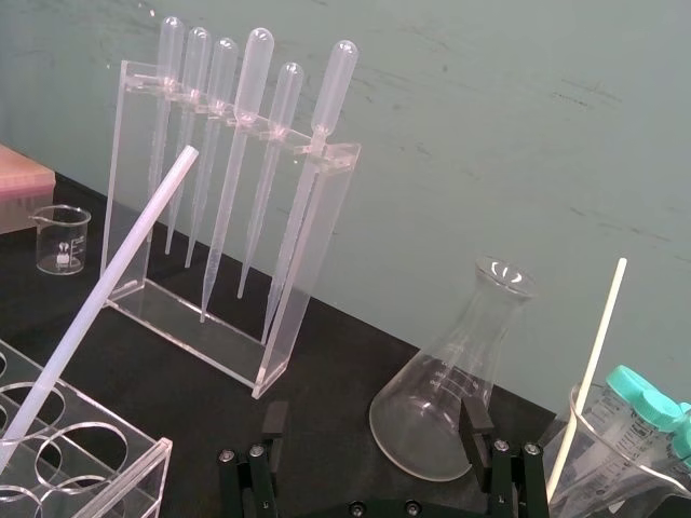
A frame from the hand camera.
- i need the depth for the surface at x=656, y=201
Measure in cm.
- Close to 52.8 cm.
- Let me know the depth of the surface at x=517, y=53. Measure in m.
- The depth is 0.533 m.
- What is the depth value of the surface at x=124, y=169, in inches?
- 11.7 in, roughly.
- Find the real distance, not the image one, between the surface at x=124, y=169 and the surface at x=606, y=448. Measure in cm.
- Somewhere around 35.3 cm.
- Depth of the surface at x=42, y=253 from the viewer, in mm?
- About 350 mm.
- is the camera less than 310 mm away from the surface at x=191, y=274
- Nope.
